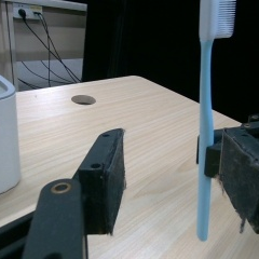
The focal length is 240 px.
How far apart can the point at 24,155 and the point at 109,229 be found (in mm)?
276

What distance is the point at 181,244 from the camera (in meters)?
0.236

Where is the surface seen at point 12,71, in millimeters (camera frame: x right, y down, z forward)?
(-744, -371, 1582)

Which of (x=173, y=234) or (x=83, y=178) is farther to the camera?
(x=173, y=234)

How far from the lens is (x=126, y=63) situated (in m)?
1.506

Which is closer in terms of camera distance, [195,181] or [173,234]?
[173,234]

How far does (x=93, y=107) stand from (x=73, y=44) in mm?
1473

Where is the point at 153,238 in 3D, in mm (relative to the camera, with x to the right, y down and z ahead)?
(25, 112, 238)

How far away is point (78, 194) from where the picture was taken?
0.067m

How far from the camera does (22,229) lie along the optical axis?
67 mm

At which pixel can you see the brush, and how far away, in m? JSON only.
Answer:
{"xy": [206, 134], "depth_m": 0.148}

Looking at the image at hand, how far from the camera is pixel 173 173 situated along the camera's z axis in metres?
0.333

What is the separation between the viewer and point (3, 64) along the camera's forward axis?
5.101 feet

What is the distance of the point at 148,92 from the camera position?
59.0cm

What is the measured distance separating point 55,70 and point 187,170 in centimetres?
191.1

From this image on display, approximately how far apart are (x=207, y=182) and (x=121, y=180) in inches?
3.50

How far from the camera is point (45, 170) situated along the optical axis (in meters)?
0.304

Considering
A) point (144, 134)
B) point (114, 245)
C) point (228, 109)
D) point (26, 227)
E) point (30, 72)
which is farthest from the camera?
point (30, 72)
